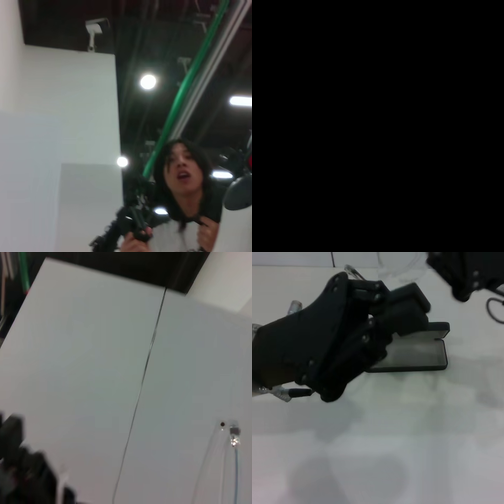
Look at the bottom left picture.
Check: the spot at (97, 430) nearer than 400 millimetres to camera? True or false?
False
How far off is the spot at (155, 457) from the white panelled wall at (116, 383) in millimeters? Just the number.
201
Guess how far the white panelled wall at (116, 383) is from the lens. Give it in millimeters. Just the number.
792
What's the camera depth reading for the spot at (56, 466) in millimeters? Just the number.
707
